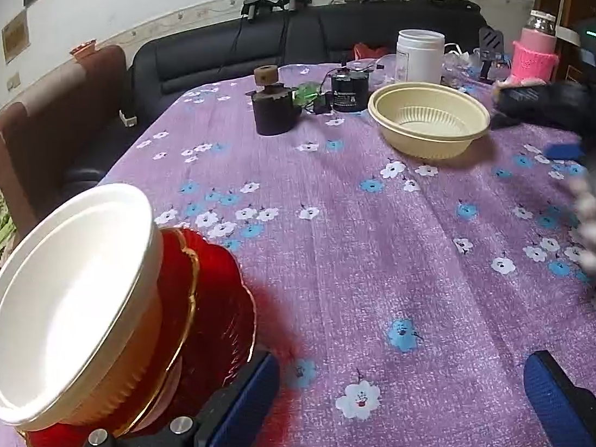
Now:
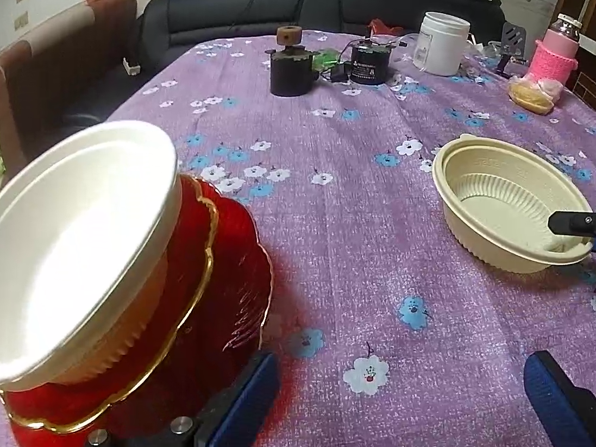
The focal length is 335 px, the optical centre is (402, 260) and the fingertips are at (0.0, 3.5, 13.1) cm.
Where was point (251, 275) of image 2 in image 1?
[237, 316]
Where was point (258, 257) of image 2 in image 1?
[243, 298]
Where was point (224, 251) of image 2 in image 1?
[211, 295]
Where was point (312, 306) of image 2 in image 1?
[304, 338]
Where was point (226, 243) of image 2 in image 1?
[209, 289]
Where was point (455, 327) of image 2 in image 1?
[445, 346]
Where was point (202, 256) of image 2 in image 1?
[187, 303]
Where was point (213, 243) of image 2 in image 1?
[196, 289]
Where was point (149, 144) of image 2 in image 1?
[134, 206]
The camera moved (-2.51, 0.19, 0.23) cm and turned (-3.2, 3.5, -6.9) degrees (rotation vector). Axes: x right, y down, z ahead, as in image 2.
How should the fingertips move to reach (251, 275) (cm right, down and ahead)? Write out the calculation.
Same point in image 1: (237, 316)
Lens distortion: too large to triangulate
Estimated depth ≈ 15.1 cm
Right of the camera ≈ -7.4 cm
Down from the camera ≈ 0.7 cm
From the fingertips = (right, down, depth) - fingertips = (-7.4, 0.7, 15.1) - (0.0, 3.5, 13.1) = (-7.4, -2.8, 2.0) cm
Between the fingers? no
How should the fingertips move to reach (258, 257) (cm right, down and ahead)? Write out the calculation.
Same point in image 1: (243, 298)
Lens distortion: too large to triangulate
Estimated depth ≈ 16.0 cm
Right of the camera ≈ -7.4 cm
Down from the camera ≈ -0.2 cm
From the fingertips = (right, down, depth) - fingertips = (-7.4, -0.2, 16.0) - (0.0, 3.5, 13.1) = (-7.4, -3.7, 2.9) cm
Between the fingers? no
